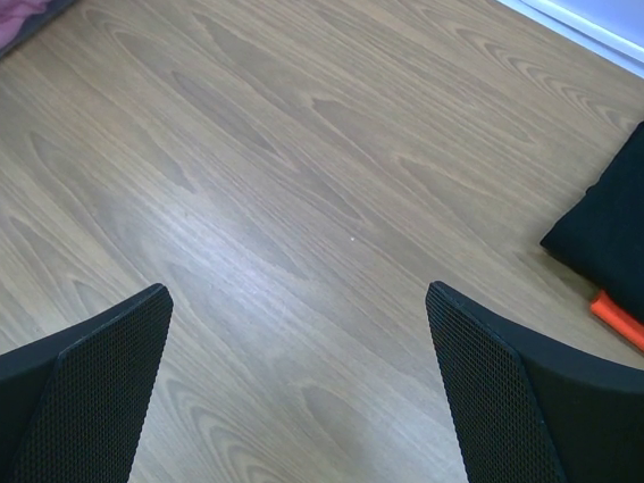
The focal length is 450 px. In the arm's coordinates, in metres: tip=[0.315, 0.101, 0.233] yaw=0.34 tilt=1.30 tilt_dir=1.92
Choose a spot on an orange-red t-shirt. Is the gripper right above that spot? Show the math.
Orange-red t-shirt: at (629, 329)
Going straight down, the gripper lands at: (312, 376)
Gap right in the image ≈ 0.240 m
Gap up in the image ≈ 0.029 m
Image right, in the arm's axes = (cos(yaw), sin(yaw)) = (cos(0.34), sin(0.34)) = (0.943, 0.333)
Image up, in the arm's axes = (-sin(yaw), cos(yaw)) = (-0.333, 0.943)
Move = gap right × image right + gap up × image up = 0.240 × (0.943, 0.333) + 0.029 × (-0.333, 0.943) = (0.217, 0.107) m
Target = tip + move = (0.315, 0.101) + (0.217, 0.107) = (0.532, 0.208) m
Length of the move = √(0.217² + 0.107²) = 0.242 m
Lined up (within 0.02 m)? 0.242 ≥ 0.02, so no
